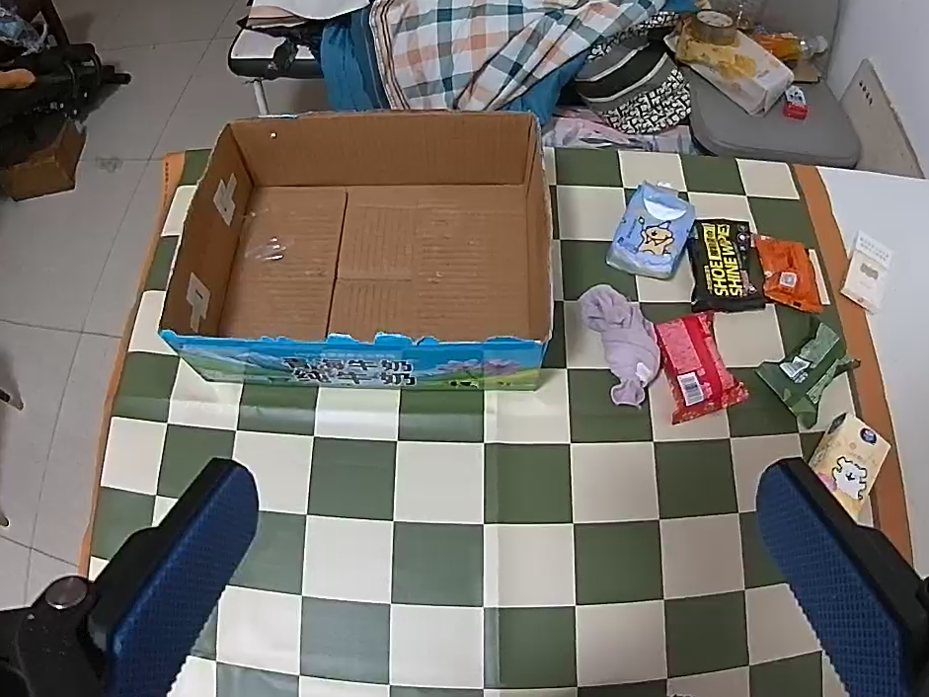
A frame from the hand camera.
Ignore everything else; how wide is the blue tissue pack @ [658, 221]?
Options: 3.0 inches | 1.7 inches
3.0 inches
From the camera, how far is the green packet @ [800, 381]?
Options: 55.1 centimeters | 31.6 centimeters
55.1 centimeters
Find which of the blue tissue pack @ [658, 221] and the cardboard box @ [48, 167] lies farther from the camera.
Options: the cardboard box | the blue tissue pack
the cardboard box
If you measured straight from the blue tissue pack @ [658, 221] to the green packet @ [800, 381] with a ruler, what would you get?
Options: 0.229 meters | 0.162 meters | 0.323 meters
0.229 meters
